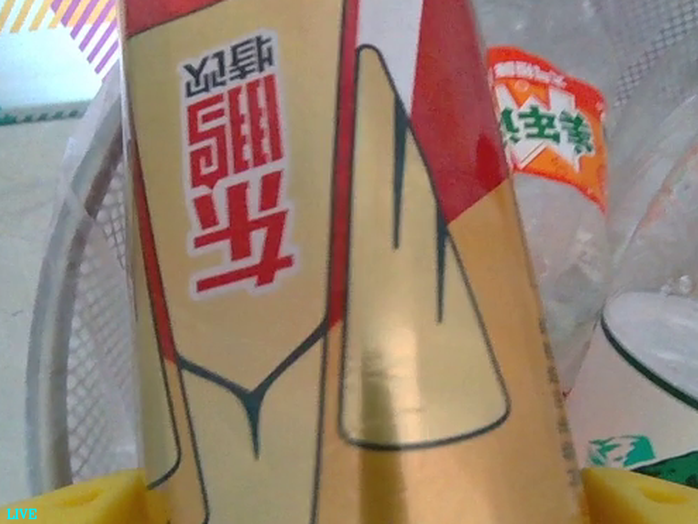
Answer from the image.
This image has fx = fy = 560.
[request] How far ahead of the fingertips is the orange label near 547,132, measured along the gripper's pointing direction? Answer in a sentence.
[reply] It's 72 mm.
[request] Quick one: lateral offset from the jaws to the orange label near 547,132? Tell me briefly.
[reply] Just about 45 mm right.
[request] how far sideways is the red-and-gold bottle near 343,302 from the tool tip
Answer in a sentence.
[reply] It comes to 3 mm left.
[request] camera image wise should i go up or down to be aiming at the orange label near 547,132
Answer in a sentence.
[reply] It's up.
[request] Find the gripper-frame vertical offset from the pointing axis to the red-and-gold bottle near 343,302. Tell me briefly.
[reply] Roughly 40 mm up.
